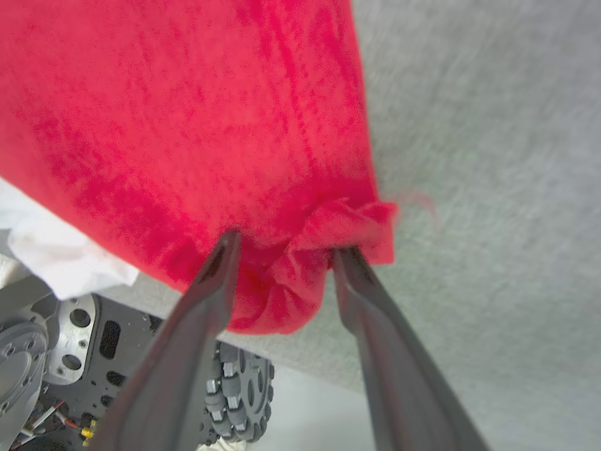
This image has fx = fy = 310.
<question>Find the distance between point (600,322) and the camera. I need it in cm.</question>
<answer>Roughly 10.9 centimetres from the viewpoint.</answer>
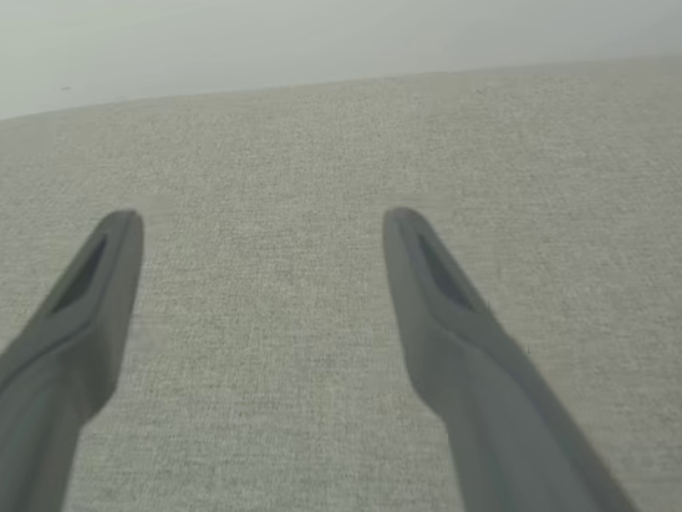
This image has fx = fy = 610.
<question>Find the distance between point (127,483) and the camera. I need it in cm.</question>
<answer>Roughly 20.9 centimetres from the viewpoint.</answer>
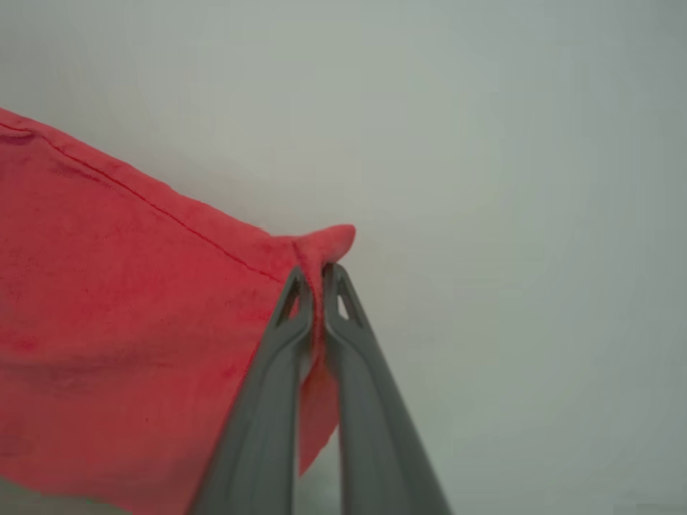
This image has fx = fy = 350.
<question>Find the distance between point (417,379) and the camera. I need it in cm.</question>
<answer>Roughly 32.8 centimetres from the viewpoint.</answer>
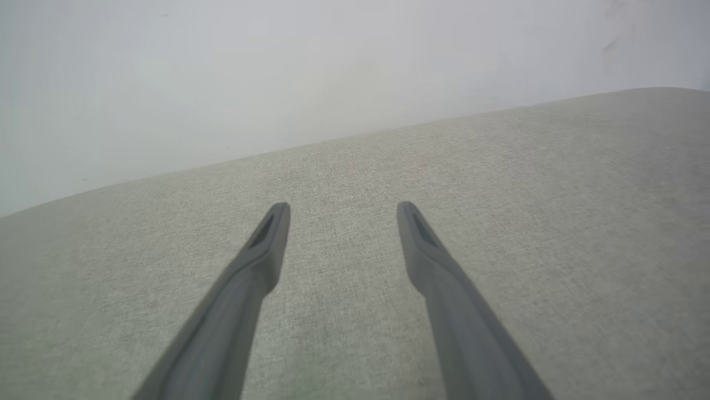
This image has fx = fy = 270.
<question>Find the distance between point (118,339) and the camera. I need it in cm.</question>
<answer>Roughly 14.6 centimetres from the viewpoint.</answer>
